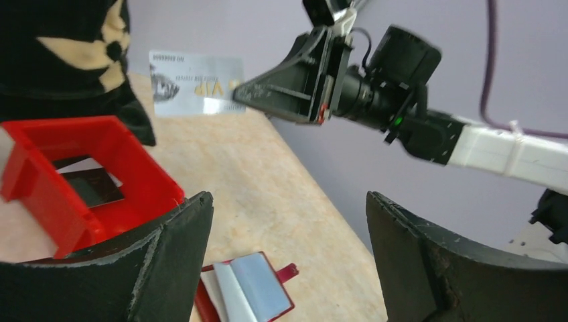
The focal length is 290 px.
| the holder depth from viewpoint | 16 inches |
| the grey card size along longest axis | 3 inches |
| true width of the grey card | 2 inches |
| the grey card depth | 10 inches |
